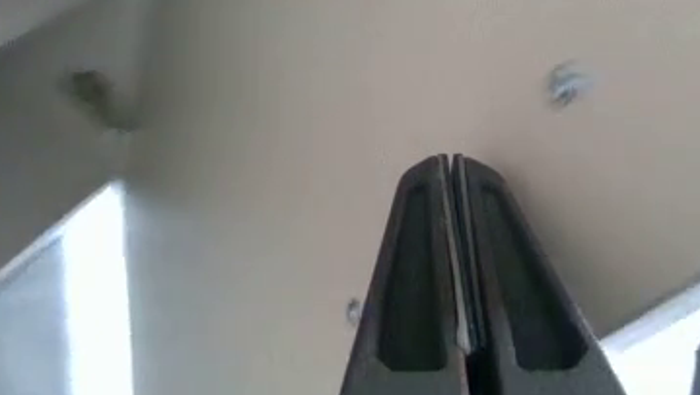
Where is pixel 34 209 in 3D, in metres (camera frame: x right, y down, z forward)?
(-0.289, 0.011, 0.606)

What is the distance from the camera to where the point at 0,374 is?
2.089ft

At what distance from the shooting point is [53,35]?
55.1 centimetres

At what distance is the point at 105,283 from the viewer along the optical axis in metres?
0.73

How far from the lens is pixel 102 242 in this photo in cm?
75.0

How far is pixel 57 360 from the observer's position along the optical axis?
2.173ft

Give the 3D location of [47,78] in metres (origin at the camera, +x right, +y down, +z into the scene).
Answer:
(-0.271, -0.107, 0.594)

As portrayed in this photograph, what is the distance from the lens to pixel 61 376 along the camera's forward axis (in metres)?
0.66

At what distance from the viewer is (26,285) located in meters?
0.69

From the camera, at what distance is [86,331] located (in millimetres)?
692

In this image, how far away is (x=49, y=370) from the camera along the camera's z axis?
0.65 metres

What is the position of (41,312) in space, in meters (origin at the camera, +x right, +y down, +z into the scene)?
(-0.320, 0.120, 0.683)
